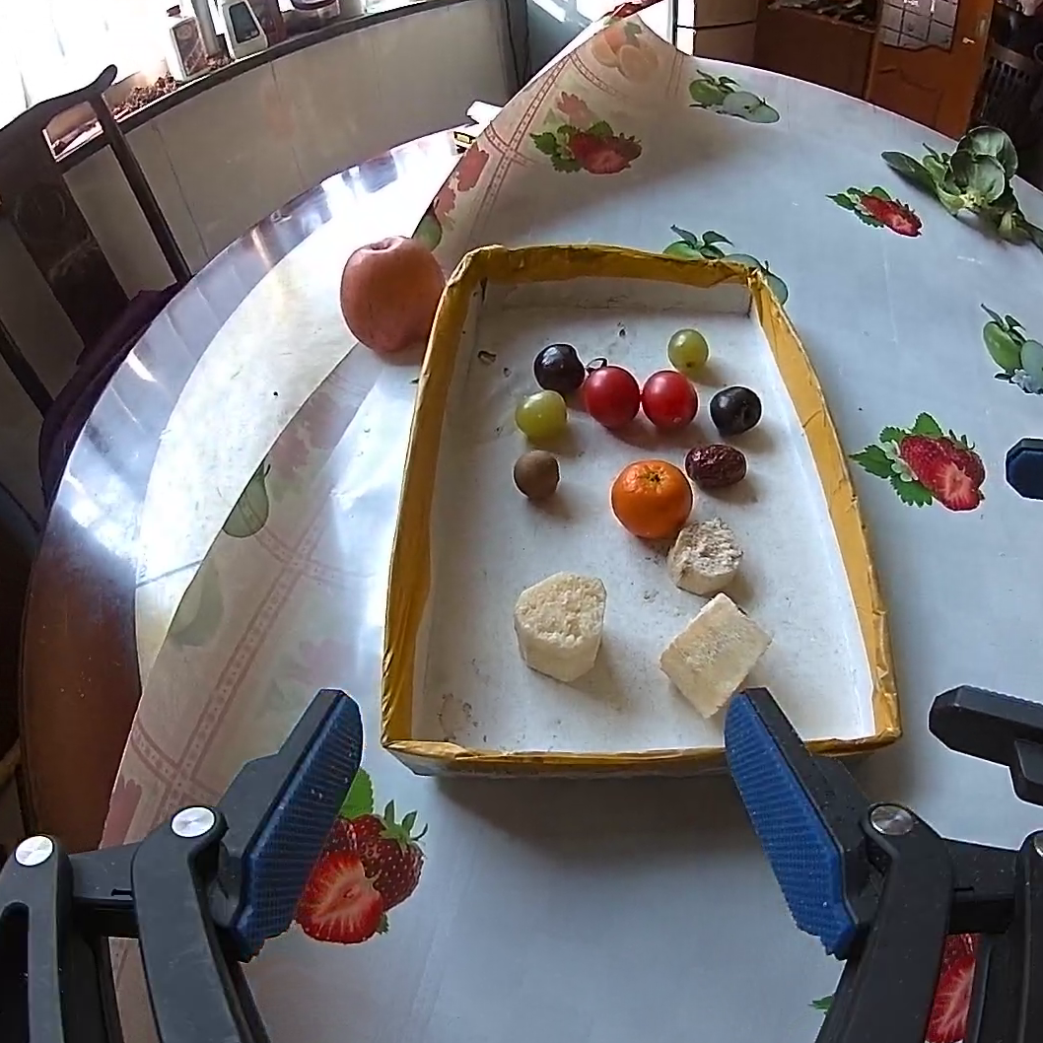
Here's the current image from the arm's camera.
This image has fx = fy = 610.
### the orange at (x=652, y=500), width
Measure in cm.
3.7 cm.

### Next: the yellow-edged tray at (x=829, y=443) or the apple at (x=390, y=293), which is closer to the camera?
The yellow-edged tray.

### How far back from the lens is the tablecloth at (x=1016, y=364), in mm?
334 mm.

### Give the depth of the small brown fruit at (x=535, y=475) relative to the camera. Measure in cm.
27.7 cm.

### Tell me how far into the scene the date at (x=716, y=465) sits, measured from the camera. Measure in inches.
10.8 in.

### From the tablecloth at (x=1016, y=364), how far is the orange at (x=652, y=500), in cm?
33.6 cm.

